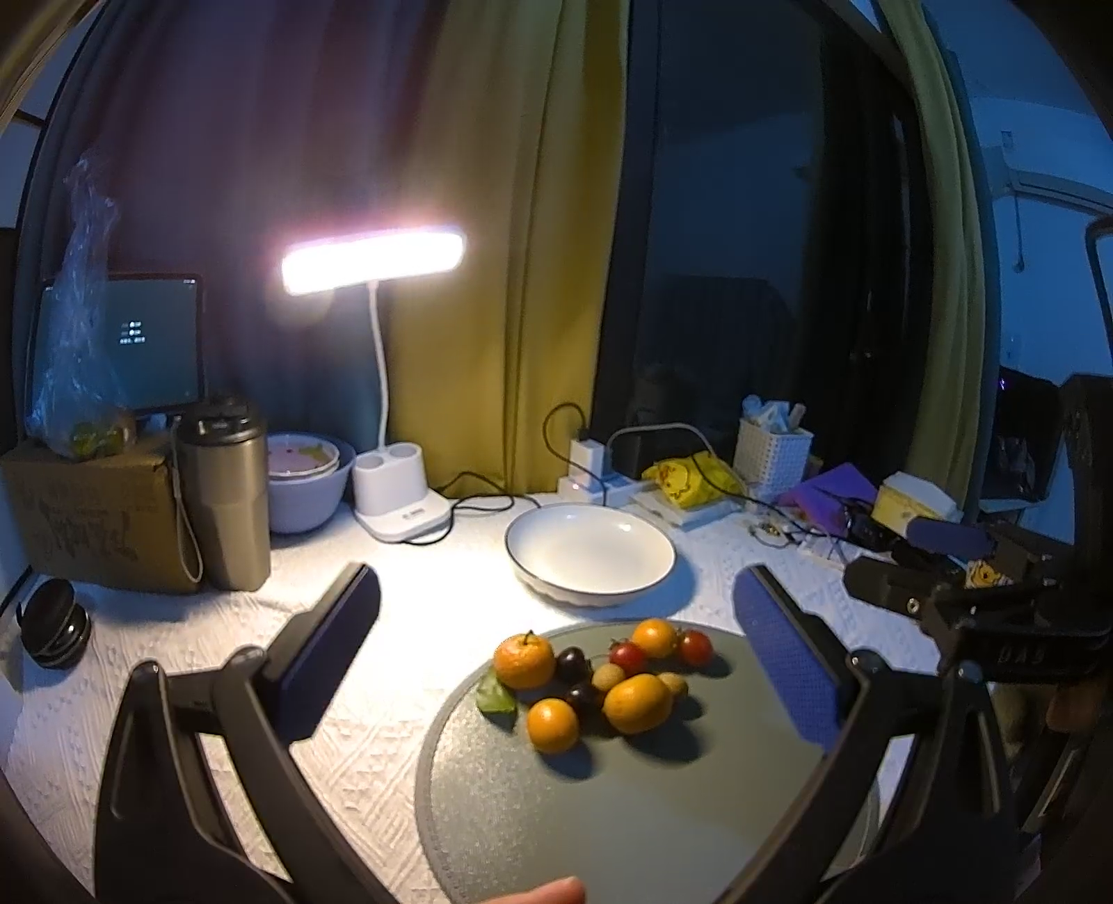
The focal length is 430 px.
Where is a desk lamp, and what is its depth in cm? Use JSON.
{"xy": [396, 503], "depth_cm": 47.6}
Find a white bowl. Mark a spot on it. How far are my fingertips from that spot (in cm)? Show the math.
Where the fingertips would meet: pixel (553, 561), depth ≈ 13.1 cm
White bowl: pixel (574, 553), depth ≈ 45.2 cm
Ahead = object depth - fingertip depth = 45.2 - 13.1 = 32.1 cm
Right of the fingertips ≈ 2.2 cm
Down from the fingertips ≈ 7.7 cm
Distance = sqrt(ahead^2 + right^2 + down^2) = sqrt(32.1^2 + 2.2^2 + 7.7^2) = 33.1 cm
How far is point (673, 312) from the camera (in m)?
0.67
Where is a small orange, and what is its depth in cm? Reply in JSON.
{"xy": [523, 660], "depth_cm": 26.3}
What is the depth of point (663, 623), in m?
0.31
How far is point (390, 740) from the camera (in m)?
0.21
